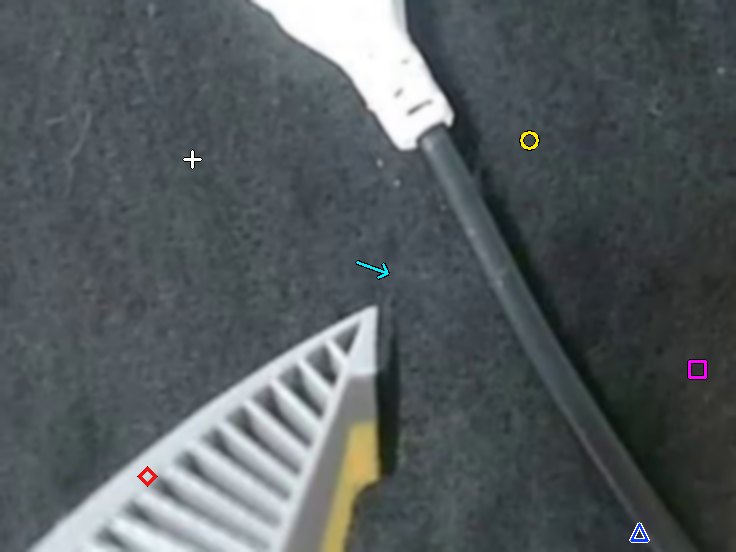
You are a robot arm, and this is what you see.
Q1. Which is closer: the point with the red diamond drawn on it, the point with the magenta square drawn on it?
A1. the point with the red diamond drawn on it

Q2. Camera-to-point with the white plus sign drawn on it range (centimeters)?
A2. about 17.5 centimetres

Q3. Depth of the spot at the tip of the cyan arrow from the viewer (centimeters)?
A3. about 16.0 centimetres

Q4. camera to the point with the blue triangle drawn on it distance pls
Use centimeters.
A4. about 14.1 centimetres

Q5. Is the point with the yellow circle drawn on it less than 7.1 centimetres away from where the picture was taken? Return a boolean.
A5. false

